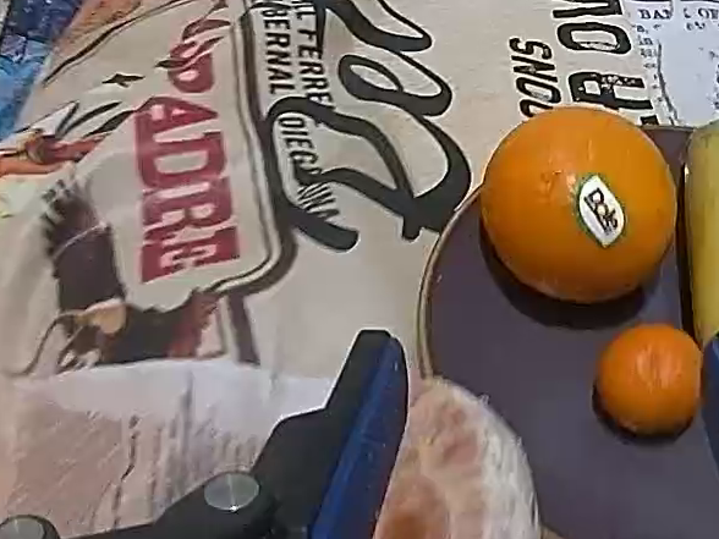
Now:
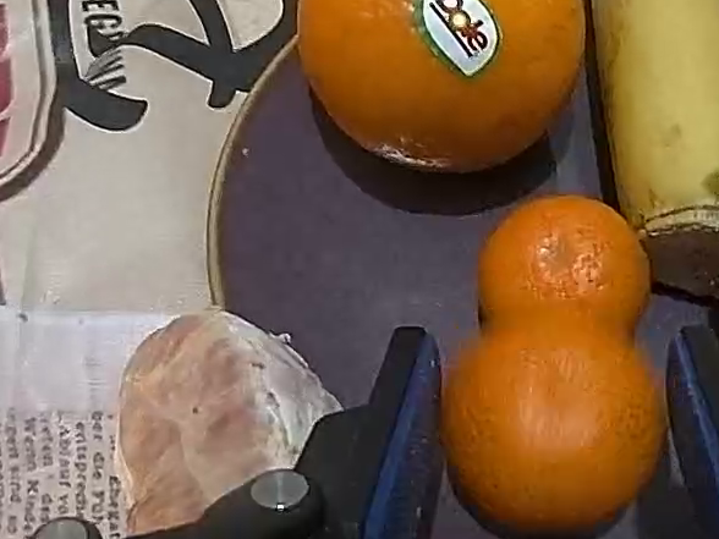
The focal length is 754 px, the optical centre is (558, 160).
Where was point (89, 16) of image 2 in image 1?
[292, 151]
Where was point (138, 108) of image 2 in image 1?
[351, 235]
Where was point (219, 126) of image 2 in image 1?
[416, 257]
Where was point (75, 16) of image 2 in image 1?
[280, 149]
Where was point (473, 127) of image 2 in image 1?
[602, 277]
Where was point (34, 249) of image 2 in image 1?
[282, 332]
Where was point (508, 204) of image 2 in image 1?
[617, 326]
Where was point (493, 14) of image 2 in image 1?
[622, 206]
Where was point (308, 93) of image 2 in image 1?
[481, 241]
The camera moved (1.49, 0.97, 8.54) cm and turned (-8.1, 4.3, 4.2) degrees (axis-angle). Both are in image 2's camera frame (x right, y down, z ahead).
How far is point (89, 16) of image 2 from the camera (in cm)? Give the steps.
In image 1: (292, 151)
Lens distortion: too large to triangulate
Depth by eye ≈ 20.3 cm
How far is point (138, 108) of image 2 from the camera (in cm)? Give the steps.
In image 1: (351, 235)
Lens distortion: too large to triangulate
Depth by eye ≈ 17.1 cm
